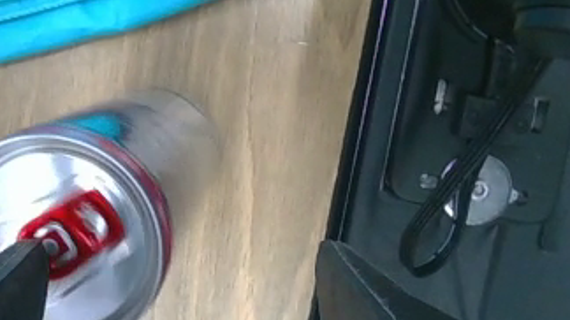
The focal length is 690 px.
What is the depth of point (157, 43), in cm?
28.3
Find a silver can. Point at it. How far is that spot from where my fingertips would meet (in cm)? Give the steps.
Where the fingertips would meet: at (179, 257), depth ≈ 14.9 cm
Silver can: at (101, 183), depth ≈ 15.3 cm
Forward = object depth - fingertip depth = 15.3 - 14.9 = 0.4 cm
Right of the fingertips ≈ -1.8 cm
Down from the fingertips ≈ -1.6 cm
Straight-line distance = √(forward² + right² + down²) = √(0.4² + (-1.8)² + (-1.6)²) = 2.4 cm
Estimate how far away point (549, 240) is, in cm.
28.9
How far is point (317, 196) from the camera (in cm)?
28.9
